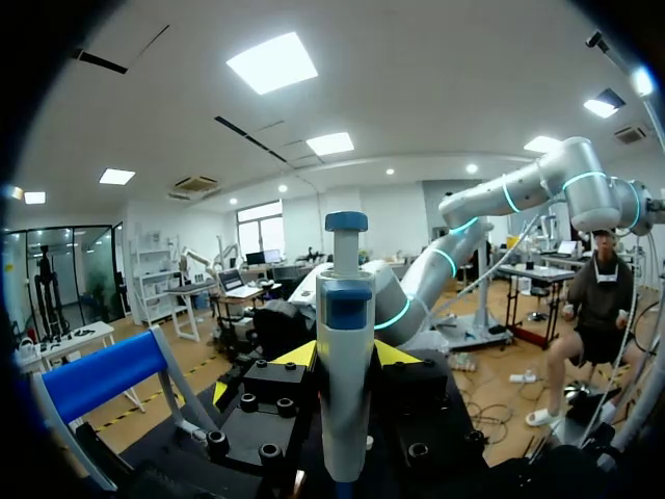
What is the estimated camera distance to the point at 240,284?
221.9 centimetres

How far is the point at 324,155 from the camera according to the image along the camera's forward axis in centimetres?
335.6

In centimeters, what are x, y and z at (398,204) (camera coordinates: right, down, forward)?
(134.5, -136.4, 518.5)

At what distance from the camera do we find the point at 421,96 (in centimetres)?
177.1

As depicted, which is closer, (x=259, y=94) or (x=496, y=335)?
(x=259, y=94)

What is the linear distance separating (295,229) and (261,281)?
3.470m

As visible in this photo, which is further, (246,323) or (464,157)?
(464,157)

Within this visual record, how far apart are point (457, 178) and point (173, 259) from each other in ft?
23.004

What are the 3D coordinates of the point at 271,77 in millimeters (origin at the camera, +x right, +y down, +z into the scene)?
(-595, -1512, 1286)

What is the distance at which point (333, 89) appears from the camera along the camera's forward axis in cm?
167.4

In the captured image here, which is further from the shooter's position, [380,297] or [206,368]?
[206,368]

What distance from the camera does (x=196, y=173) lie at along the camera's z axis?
9.479 feet

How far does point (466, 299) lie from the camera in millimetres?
3438

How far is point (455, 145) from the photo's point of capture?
297.5cm

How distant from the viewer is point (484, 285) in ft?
6.675

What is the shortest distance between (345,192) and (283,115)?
11.137 ft

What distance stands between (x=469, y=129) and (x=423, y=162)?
1.404m
